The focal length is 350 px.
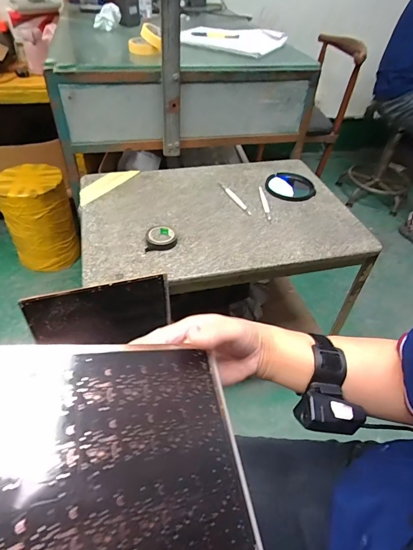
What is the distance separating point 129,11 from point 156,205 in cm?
61.4

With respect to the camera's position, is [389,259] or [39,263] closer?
[39,263]

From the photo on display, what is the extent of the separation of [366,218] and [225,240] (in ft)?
4.56

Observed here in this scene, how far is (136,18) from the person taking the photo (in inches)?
38.67

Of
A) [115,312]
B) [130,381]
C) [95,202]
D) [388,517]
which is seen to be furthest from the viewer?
[95,202]

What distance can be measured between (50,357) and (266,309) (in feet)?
2.77

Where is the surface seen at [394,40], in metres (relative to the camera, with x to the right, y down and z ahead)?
(0.833, -1.035, 1.557)

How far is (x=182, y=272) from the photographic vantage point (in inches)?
25.64

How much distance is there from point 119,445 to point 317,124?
183.2cm

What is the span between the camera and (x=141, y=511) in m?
0.24

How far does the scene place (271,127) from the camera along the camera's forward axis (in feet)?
3.09

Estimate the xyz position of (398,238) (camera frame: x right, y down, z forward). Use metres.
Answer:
(0.913, -0.175, 1.671)

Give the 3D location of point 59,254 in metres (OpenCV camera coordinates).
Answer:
(-0.536, -0.074, 1.287)

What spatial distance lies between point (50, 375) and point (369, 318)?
1.26 meters

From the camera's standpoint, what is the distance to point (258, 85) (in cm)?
86.5

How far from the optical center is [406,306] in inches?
53.18

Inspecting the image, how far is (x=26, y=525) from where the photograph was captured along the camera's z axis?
0.20 meters

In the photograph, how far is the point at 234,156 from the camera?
1348mm

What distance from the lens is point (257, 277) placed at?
704 mm

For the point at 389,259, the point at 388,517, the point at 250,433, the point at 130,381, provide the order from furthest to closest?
the point at 389,259
the point at 250,433
the point at 388,517
the point at 130,381

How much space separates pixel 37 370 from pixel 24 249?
1146mm

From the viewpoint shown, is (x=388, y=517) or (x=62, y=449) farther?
(x=388, y=517)
